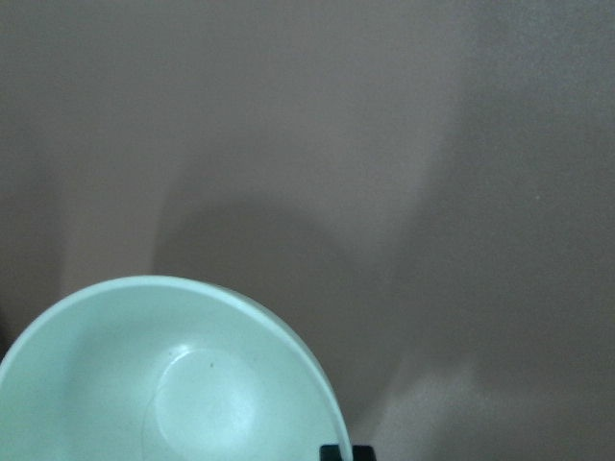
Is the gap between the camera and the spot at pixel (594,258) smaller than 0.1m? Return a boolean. False
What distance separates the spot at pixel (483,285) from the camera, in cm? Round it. Roughly 18cm
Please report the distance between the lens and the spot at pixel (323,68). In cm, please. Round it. Roughly 20cm
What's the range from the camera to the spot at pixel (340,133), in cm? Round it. Roughly 20cm
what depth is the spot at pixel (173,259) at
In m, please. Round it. Roughly 0.23m
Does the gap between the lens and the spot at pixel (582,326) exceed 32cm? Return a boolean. False
